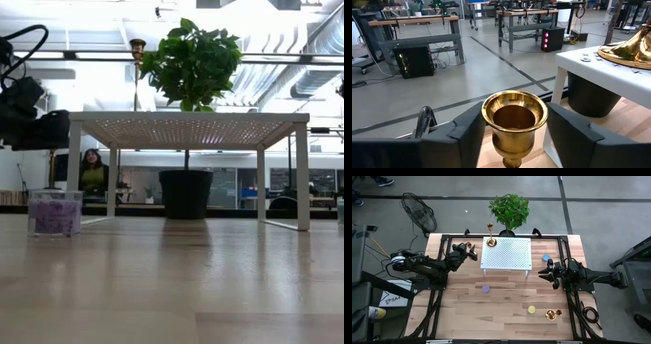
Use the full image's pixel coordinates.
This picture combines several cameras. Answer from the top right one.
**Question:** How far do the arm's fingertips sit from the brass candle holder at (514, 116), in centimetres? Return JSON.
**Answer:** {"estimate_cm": 1}

